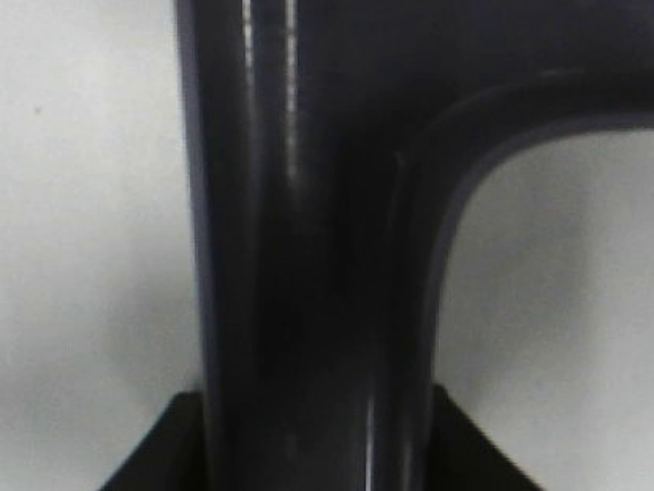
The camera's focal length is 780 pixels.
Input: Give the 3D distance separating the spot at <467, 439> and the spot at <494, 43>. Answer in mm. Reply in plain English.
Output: The segment joining the spot at <467, 439> and the spot at <494, 43> has a length of 52 mm.
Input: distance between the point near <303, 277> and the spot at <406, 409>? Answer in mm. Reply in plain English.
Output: The distance separating the point near <303, 277> and the spot at <406, 409> is roughly 28 mm.
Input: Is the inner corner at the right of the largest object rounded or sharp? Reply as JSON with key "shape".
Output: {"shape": "rounded"}
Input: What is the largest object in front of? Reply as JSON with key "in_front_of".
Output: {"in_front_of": "a plain light grey surface"}
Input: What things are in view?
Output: Glossy black bar, pale surface, dark gripper tips
